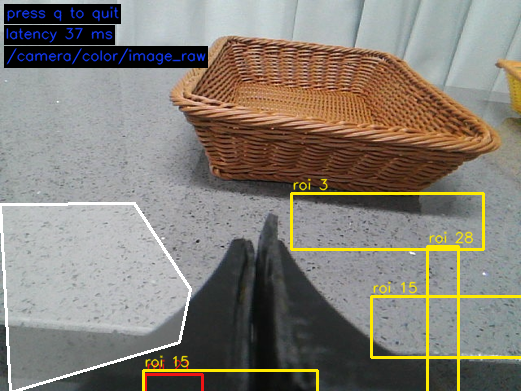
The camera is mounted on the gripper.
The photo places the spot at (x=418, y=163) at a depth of 0.287 m.
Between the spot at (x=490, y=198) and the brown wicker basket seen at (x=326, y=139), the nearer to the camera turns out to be the brown wicker basket seen at (x=326, y=139).
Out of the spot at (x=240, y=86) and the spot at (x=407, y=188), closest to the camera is the spot at (x=407, y=188).
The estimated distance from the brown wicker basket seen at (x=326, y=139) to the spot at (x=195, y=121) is 0.091 m.
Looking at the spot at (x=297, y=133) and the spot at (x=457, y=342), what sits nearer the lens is the spot at (x=457, y=342).
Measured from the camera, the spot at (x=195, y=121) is 0.277 m away.
